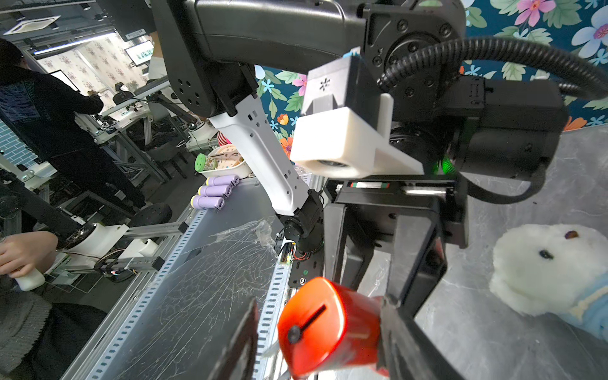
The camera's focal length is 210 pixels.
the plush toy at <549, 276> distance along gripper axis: 12.8 centimetres
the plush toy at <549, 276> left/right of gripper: right
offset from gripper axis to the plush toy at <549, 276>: 28.9 centimetres right / 12.4 centimetres down
